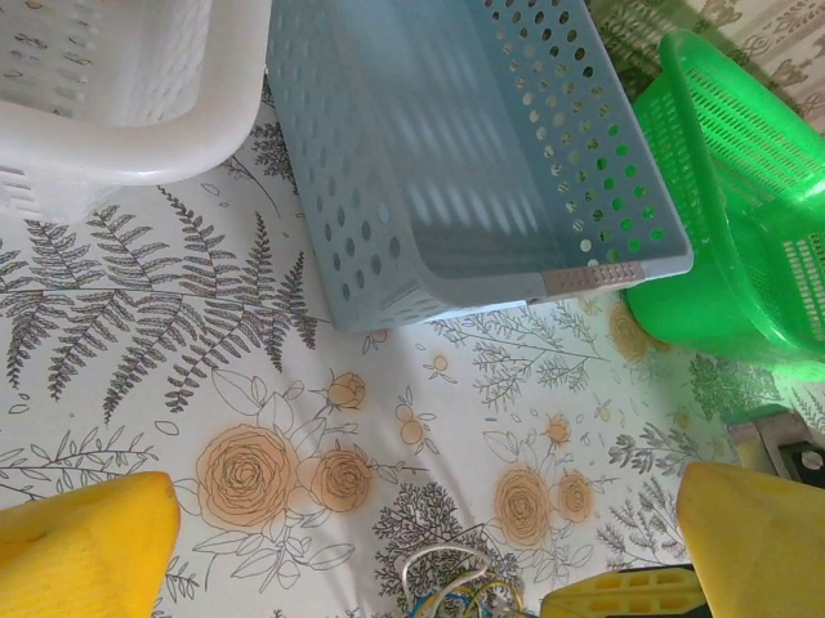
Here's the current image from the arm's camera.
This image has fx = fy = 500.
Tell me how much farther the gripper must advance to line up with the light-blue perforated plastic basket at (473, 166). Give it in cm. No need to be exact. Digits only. 28
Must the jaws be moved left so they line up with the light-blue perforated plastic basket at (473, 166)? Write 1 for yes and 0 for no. 0
